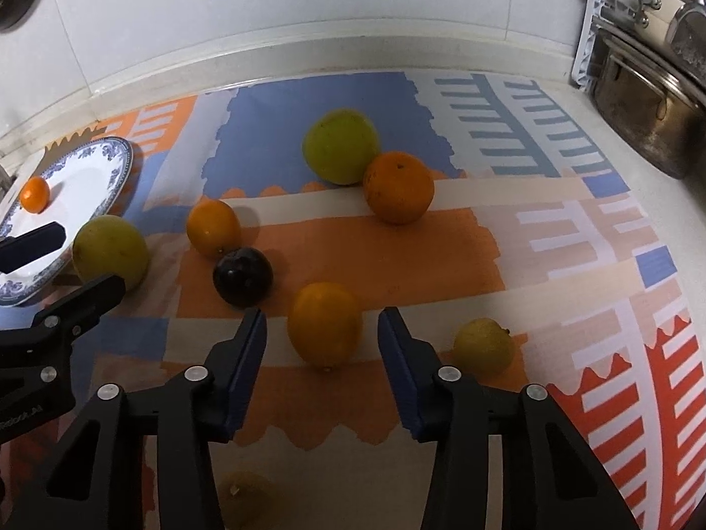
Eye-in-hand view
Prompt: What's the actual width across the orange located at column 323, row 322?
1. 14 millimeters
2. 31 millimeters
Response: 2. 31 millimeters

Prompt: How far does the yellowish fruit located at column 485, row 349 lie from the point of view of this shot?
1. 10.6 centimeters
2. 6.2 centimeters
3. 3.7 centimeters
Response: 1. 10.6 centimeters

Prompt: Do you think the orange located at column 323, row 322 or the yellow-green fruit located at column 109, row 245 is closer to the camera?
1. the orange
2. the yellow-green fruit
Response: 1. the orange

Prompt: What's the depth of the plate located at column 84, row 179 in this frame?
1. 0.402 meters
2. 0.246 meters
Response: 2. 0.246 meters

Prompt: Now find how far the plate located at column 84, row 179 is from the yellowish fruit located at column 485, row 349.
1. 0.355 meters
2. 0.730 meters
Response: 1. 0.355 meters

